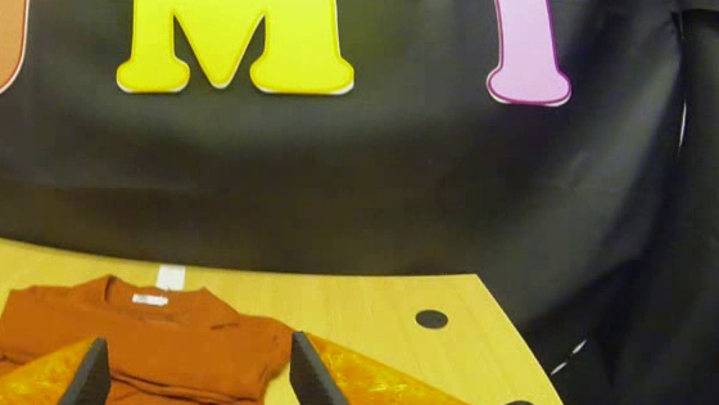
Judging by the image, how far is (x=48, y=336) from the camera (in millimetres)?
405

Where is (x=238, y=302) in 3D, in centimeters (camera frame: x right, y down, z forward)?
(-18.8, 18.9, 63.7)

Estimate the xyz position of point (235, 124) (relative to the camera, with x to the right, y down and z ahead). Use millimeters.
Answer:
(-182, -134, 584)

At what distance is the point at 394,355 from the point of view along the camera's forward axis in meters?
0.570

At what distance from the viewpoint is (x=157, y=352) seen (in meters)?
0.448

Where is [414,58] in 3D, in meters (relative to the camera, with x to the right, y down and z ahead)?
(0.097, -0.238, 0.593)

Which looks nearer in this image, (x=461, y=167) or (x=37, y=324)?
(x=37, y=324)

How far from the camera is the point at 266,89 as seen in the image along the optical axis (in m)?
0.573

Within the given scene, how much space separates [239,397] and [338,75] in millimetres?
509

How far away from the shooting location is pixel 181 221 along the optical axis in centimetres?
65.5

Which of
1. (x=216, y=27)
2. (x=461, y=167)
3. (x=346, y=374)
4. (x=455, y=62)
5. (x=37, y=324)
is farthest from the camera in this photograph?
(x=461, y=167)

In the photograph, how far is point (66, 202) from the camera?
59.4cm

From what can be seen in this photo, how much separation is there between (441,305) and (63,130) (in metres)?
0.739

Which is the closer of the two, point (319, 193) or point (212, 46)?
point (212, 46)

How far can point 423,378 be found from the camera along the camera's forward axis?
526 millimetres

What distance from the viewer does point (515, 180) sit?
0.717 metres

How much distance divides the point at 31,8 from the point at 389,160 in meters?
0.670

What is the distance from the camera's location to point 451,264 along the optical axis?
796 mm

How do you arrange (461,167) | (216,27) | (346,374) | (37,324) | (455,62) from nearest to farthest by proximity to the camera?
(346,374), (37,324), (216,27), (455,62), (461,167)

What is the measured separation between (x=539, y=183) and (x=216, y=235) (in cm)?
60.5

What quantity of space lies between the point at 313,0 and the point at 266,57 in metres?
0.123

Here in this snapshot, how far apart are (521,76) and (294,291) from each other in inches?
22.24

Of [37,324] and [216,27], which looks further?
[216,27]
